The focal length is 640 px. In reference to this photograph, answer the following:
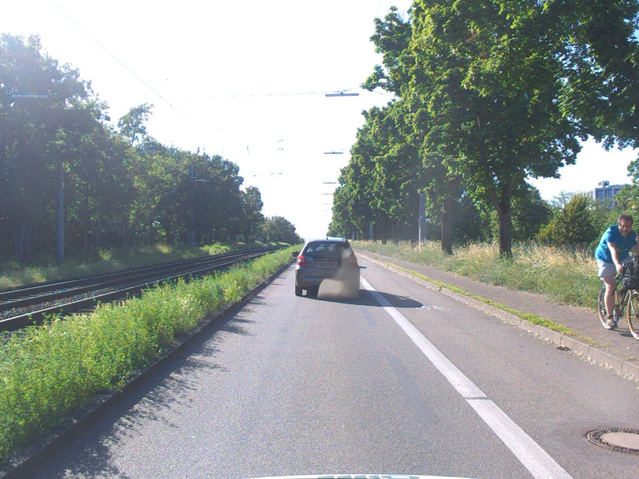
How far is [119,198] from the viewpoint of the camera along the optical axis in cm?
4867

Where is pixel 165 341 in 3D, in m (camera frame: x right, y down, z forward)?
(-1.99, 1.25, 8.41)

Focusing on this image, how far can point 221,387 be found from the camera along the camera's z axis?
668 cm

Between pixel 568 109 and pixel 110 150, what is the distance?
39288 mm

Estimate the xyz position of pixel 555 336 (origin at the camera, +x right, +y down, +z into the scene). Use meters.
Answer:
(3.76, 1.46, 10.17)

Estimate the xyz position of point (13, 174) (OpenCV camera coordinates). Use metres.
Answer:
(-18.05, -3.65, 38.47)

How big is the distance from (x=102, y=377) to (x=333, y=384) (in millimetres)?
2379

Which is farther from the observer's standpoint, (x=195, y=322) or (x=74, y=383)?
(x=195, y=322)

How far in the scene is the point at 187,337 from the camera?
9.15m

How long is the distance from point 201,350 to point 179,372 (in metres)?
1.38

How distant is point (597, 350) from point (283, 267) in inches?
883

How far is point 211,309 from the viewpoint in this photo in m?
11.6

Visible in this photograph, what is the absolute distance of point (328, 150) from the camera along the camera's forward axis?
52432mm

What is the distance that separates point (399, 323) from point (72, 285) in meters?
14.7

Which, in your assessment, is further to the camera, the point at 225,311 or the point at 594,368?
the point at 225,311

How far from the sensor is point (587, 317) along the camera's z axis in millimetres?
11502

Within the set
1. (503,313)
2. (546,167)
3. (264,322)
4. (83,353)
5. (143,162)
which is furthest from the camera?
(143,162)

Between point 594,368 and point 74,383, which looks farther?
point 594,368

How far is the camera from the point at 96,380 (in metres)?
5.70

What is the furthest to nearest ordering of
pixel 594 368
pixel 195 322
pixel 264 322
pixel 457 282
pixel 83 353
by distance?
pixel 457 282 → pixel 264 322 → pixel 195 322 → pixel 594 368 → pixel 83 353

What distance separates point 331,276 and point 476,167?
838 centimetres

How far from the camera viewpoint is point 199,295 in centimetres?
1166

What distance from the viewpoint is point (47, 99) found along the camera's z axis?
3854 cm
